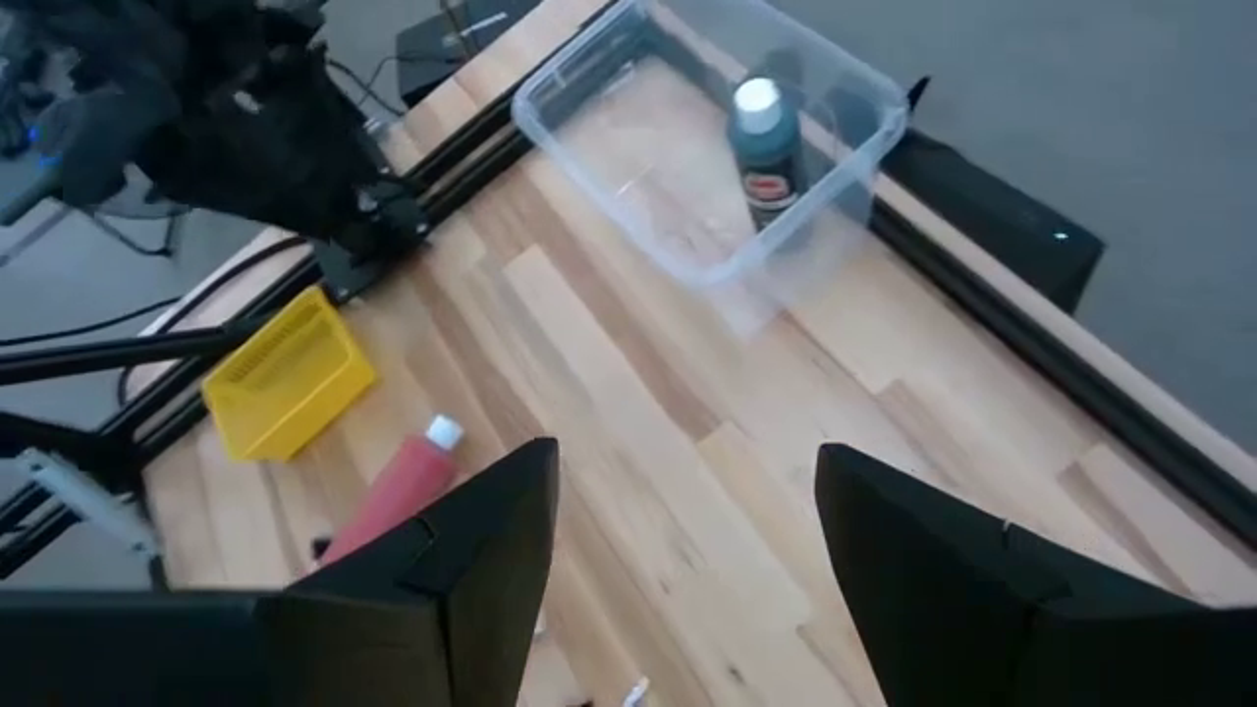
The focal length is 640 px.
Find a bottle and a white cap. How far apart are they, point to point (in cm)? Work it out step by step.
Bottle: at (766, 136), depth ≈ 42.7 cm
White cap: at (757, 97), depth ≈ 41.2 cm
Difference across the image ≈ 2.2 cm
Depth difference = 42.7 − 41.2 = 1.5 cm
Straight-line distance = √(difference across the image² + depth difference²) = √(2.2² + 1.5²) = 2.7 cm
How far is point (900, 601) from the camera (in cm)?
7.9
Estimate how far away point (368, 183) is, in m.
0.646
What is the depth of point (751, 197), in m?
0.487
